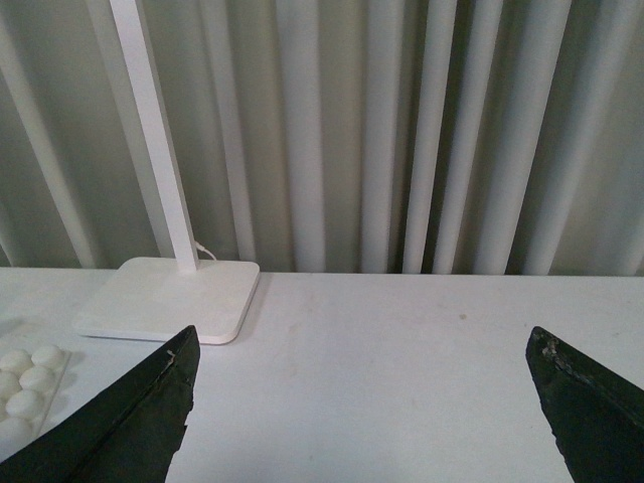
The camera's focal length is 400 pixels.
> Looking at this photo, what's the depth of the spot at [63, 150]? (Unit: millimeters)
573 mm
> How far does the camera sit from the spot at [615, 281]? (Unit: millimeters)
570 mm
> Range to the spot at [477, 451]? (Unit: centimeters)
35.1 cm
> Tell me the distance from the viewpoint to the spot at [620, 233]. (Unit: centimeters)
58.7 cm
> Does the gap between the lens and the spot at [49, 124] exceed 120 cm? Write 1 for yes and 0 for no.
0
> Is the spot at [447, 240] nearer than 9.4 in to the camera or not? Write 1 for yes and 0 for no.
0
